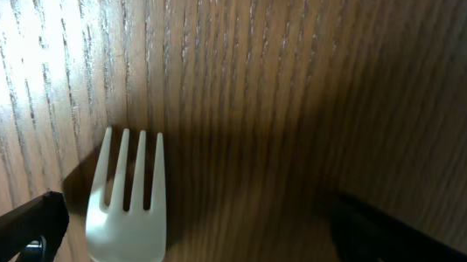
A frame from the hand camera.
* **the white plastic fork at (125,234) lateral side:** left
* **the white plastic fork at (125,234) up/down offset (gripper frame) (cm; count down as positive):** +0.2
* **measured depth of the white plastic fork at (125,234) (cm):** 8.8
